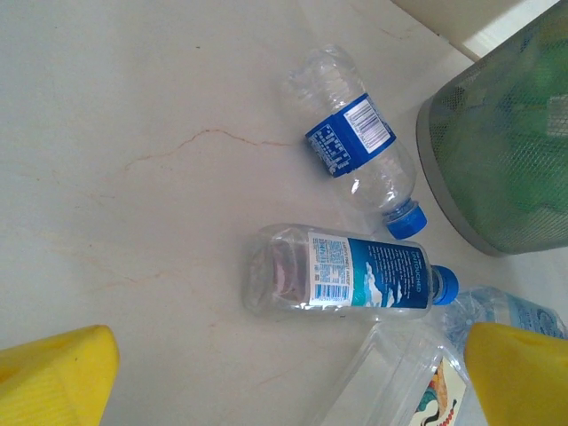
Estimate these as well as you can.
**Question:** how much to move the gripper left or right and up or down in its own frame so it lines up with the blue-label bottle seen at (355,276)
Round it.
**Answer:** 0.04 meters to the right and 0.05 meters down

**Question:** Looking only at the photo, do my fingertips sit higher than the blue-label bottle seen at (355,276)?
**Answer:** no

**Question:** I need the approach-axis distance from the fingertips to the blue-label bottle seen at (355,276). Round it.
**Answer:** 0.10 meters

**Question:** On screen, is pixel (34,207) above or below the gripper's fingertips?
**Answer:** above

